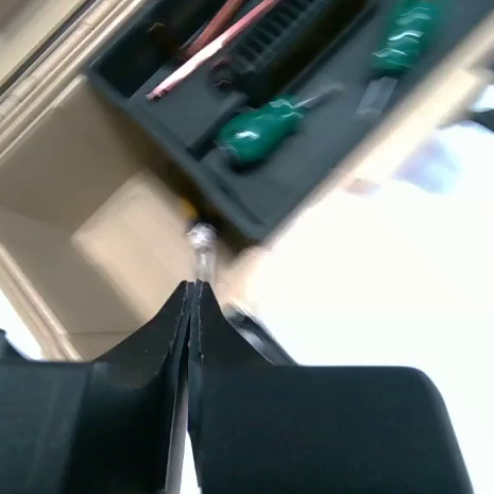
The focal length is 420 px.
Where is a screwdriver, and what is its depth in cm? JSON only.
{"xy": [416, 15], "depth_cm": 28.2}
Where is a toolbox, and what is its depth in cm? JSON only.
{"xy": [65, 174], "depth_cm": 39.7}
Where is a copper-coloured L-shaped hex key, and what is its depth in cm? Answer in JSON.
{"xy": [206, 53], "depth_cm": 34.0}
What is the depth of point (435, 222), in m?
0.400
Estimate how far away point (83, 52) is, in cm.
31.9
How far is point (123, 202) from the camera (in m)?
0.480
